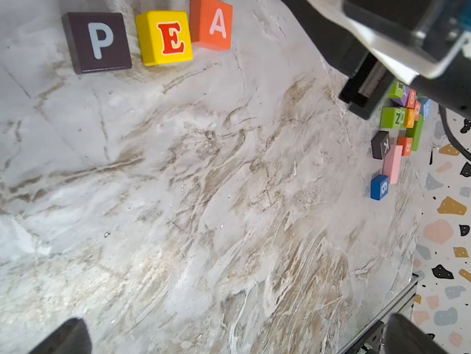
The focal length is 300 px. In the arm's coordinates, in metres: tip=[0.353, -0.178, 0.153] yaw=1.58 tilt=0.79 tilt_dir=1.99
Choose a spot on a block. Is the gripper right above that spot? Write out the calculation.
Block: pixel (160, 25)
Going straight down, the gripper lands at: (94, 215)
Offset right in the picture ≈ 0.040 m
Offset up in the picture ≈ 0.112 m
Picture right, in the arm's axes = (cos(yaw), sin(yaw)) = (cos(1.58), sin(1.58)) = (-0.009, 1.000)
Picture up, in the arm's axes = (-sin(yaw), cos(yaw)) = (-1.000, -0.009)
Move = offset right × picture right + offset up × picture up = 0.040 × (-0.009, 1.000) + 0.112 × (-1.000, -0.009) = (-0.112, 0.039) m
New position = tip + move = (0.353, -0.178) + (-0.112, 0.039) = (0.241, -0.139) m
Distance to move = √((-0.112)² + 0.039²) = 0.119 m
Lined up (within 0.02 m)? 0.119 ≥ 0.02, so no
